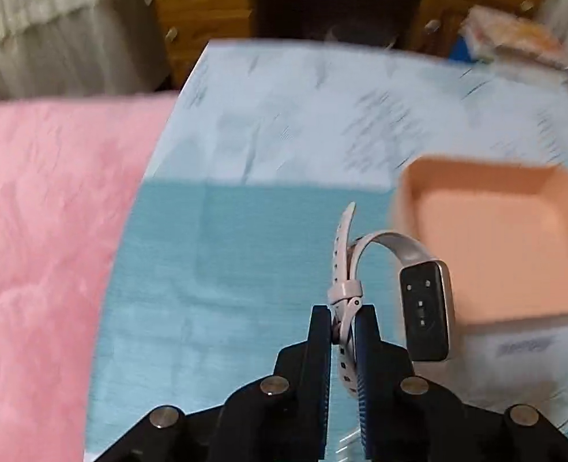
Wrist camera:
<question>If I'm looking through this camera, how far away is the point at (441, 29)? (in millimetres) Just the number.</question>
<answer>856</answer>
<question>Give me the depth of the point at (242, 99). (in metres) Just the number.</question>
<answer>0.347</answer>
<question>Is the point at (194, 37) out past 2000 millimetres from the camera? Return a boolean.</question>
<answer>False</answer>
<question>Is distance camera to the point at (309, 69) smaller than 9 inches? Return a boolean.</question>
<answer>False</answer>
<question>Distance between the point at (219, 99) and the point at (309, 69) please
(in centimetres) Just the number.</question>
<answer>10.6</answer>
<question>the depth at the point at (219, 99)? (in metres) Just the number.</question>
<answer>0.349</answer>
